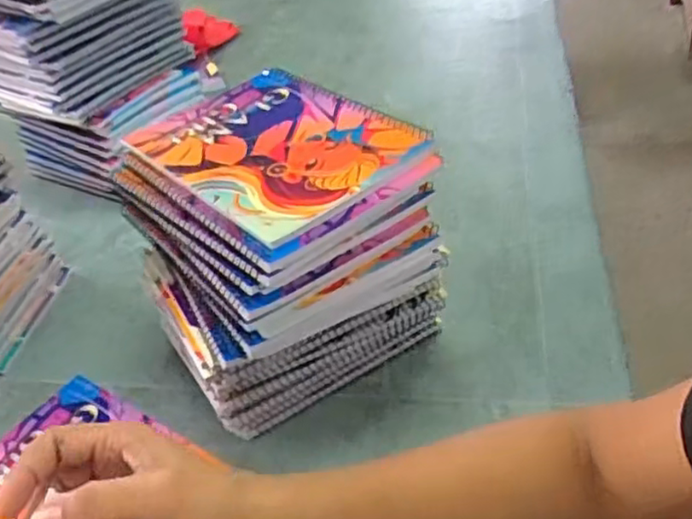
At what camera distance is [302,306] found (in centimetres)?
44.3

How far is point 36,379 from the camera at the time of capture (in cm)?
63.0

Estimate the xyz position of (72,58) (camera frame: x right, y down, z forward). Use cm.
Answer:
(-30.1, -22.1, 75.3)

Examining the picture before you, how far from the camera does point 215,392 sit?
1.624 ft

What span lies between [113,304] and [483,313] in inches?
14.74

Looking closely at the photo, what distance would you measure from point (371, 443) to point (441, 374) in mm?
90

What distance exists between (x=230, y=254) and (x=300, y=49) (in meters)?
0.952

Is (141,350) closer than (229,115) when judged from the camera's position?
No

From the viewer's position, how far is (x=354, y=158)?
1.534ft

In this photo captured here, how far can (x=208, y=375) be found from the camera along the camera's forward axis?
469mm

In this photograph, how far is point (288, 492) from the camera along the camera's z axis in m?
0.335

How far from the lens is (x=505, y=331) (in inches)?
24.28

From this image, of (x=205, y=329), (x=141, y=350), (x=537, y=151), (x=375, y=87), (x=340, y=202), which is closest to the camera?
(x=340, y=202)

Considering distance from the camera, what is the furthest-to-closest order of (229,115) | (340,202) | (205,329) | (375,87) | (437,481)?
(375,87) > (229,115) > (205,329) > (340,202) > (437,481)

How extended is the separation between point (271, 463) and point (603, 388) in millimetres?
277

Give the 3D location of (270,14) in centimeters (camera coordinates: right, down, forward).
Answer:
(-15.3, -49.3, 138.1)

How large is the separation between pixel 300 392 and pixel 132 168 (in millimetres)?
216

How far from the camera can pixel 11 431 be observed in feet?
1.856

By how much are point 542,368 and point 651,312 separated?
1.678 meters

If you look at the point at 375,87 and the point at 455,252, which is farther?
the point at 375,87

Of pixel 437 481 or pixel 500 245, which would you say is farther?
pixel 500 245

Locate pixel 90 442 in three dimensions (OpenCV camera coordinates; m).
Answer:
(-0.123, 0.088, 0.330)

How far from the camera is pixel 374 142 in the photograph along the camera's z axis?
1.590 ft
